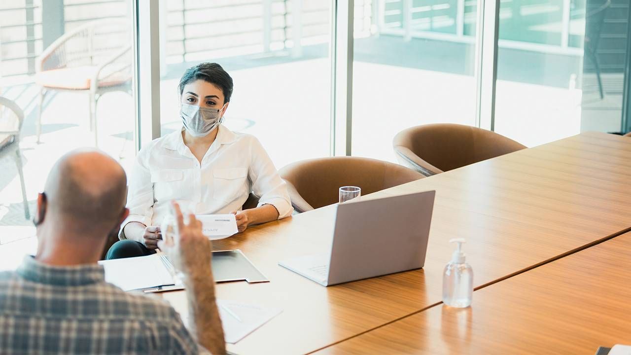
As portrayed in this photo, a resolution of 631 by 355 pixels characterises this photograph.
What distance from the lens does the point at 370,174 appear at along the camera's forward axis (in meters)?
3.68

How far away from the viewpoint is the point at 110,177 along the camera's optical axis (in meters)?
1.45

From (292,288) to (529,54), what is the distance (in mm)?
4750

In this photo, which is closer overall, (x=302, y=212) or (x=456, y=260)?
(x=456, y=260)

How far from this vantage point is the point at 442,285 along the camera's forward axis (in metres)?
2.08

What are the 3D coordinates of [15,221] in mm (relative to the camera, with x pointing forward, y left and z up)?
(3523, 1423, -209)

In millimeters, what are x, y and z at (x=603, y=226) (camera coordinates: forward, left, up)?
(2742, -1060, -181)

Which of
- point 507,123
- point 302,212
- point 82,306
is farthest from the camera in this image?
point 507,123

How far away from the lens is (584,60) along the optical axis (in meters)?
6.47

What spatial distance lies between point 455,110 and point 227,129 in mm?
3346

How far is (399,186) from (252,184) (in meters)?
0.65

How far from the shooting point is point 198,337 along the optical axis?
5.24 ft

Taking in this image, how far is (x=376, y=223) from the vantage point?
6.98 ft

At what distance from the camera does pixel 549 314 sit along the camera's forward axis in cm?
199

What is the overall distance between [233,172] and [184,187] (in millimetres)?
203

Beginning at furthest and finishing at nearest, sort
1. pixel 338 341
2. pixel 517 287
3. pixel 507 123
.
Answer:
pixel 507 123 → pixel 517 287 → pixel 338 341

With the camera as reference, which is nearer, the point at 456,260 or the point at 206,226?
the point at 456,260

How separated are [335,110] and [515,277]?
2.83m

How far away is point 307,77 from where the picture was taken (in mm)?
4805

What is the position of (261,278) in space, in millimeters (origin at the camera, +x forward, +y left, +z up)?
(2197, 161, -298)

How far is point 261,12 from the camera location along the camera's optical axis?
4422 mm

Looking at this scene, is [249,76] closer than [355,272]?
No

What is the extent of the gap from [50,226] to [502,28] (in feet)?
17.5
